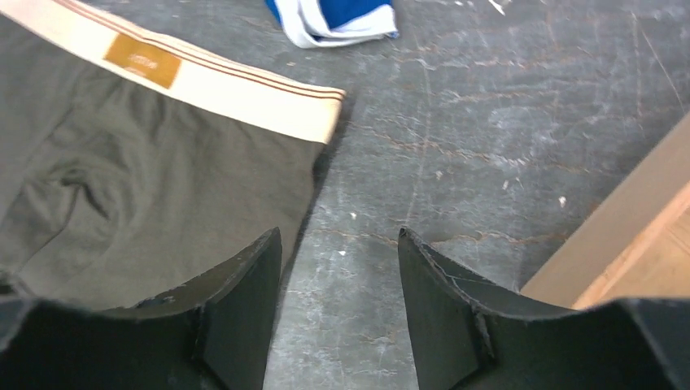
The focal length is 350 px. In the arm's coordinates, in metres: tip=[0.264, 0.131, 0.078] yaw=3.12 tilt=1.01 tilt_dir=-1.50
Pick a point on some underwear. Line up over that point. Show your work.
Underwear: at (163, 140)
Spot straight below the gripper: (355, 235)
Gap right in the picture ≈ -0.131 m
Gap up in the picture ≈ 0.064 m
Picture right, in the arm's axes = (cos(yaw), sin(yaw)) = (cos(3.12), sin(3.12)) = (-1.000, 0.022)
Picture up, in the arm's axes = (-sin(yaw), cos(yaw)) = (-0.022, -1.000)
Move = gap right · picture right + gap up · picture up = -0.131 · (-1.000, 0.022) + 0.064 · (-0.022, -1.000) = (0.130, -0.067) m
New position = tip + move = (0.264, 0.131) + (0.130, -0.067) = (0.394, 0.064) m
Length of the move = √(0.130² + (-0.067)²) = 0.146 m
Lined up before moving (within 0.02 m)? 0.146 ≥ 0.02, so no
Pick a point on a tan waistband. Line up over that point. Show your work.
Tan waistband: at (242, 93)
Spot straight below the gripper: (355, 235)
Gap right in the picture ≈ -0.075 m
Gap up in the picture ≈ 0.094 m
Picture right, in the arm's axes = (cos(yaw), sin(yaw)) = (cos(3.12), sin(3.12)) = (-1.000, 0.022)
Picture up, in the arm's axes = (-sin(yaw), cos(yaw)) = (-0.022, -1.000)
Move = gap right · picture right + gap up · picture up = -0.075 · (-1.000, 0.022) + 0.094 · (-0.022, -1.000) = (0.073, -0.096) m
New position = tip + move = (0.264, 0.131) + (0.073, -0.096) = (0.337, 0.035) m
Length of the move = √(0.073² + (-0.096)²) = 0.121 m
Lined up before moving (within 0.02 m)? 0.121 ≥ 0.02, so no
